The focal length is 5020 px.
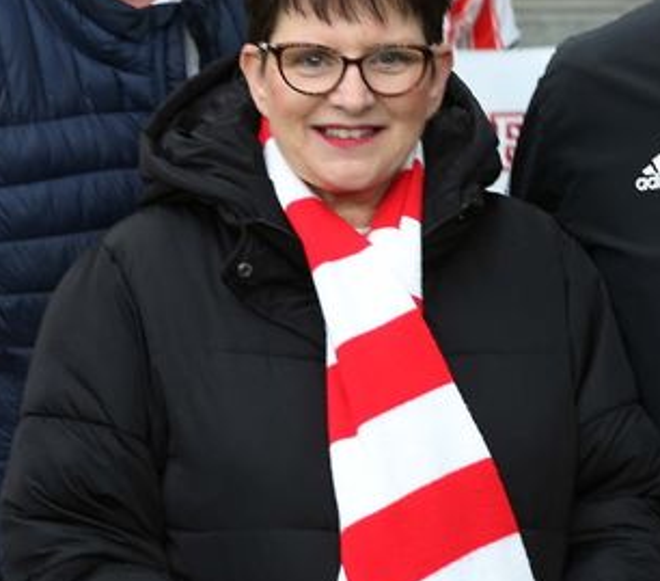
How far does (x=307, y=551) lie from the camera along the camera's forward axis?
4.97 meters

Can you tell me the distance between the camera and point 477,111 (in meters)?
5.34

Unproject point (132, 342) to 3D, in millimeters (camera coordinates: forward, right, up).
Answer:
(5032, -198, -52)

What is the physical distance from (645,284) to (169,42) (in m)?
0.70

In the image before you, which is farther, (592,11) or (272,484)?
(592,11)

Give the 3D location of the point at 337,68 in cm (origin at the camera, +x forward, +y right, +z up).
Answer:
(508, 1, 23)

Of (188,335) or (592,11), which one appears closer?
(188,335)

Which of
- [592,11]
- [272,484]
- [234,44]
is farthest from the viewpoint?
[592,11]

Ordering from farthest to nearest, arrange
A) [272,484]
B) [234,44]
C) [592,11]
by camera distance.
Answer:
[592,11] → [234,44] → [272,484]

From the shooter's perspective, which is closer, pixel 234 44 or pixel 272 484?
pixel 272 484

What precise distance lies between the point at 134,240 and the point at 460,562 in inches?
19.3

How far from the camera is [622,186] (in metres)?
5.50

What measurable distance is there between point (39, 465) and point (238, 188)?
355 mm

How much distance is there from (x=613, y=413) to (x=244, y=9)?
0.82 meters

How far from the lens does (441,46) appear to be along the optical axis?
5.21 meters

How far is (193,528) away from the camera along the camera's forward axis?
5.00m

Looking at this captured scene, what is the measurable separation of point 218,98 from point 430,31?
27 cm

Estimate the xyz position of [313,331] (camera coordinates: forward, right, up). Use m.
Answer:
(5.04, -0.02, -0.04)

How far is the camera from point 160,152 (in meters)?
5.20

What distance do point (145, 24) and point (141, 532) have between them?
3.00 ft

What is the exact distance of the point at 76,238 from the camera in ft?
18.4

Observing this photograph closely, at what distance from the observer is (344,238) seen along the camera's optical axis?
505cm

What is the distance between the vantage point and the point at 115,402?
498cm
